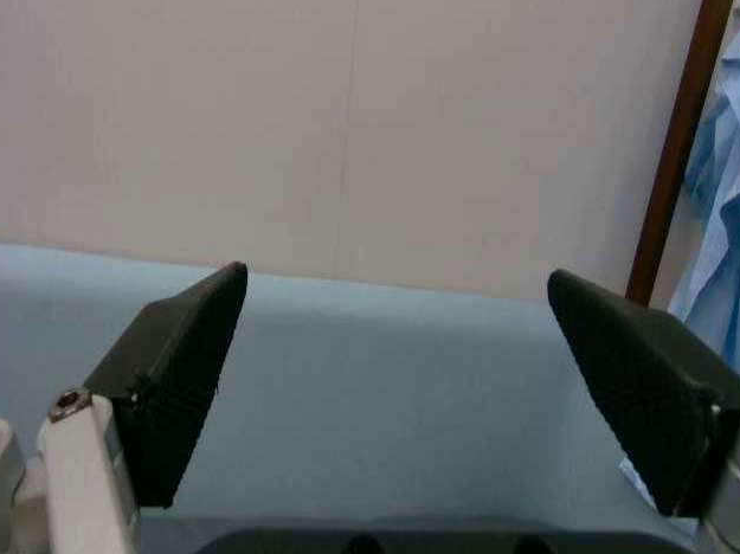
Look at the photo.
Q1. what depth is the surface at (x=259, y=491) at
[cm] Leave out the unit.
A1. 82.3

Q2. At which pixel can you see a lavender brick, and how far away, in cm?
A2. lavender brick not visible

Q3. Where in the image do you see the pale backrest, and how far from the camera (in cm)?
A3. (x=345, y=385), 80.4 centimetres

